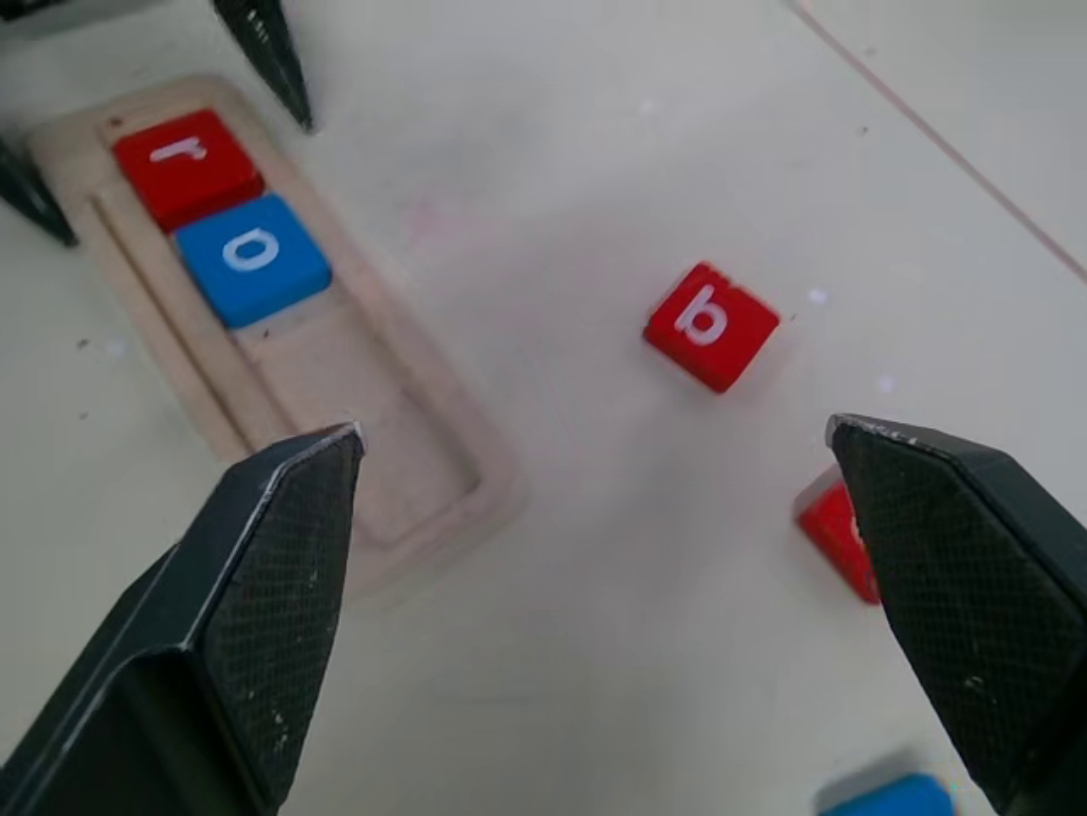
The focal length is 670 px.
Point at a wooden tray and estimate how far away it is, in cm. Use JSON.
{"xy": [345, 356], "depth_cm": 18.3}
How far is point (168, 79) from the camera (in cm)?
21.6
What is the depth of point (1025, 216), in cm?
23.6
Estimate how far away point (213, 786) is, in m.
0.061
